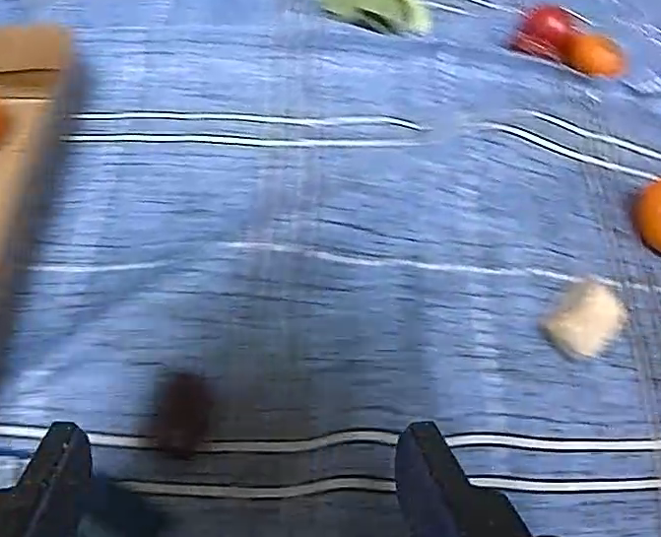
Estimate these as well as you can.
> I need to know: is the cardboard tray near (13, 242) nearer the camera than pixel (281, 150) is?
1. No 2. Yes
2. Yes
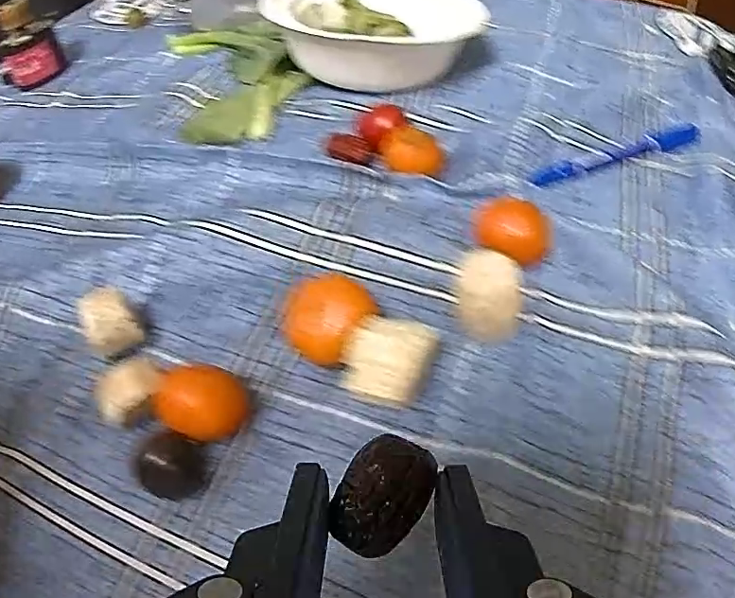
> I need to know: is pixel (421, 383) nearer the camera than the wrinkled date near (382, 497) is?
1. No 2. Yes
1. No
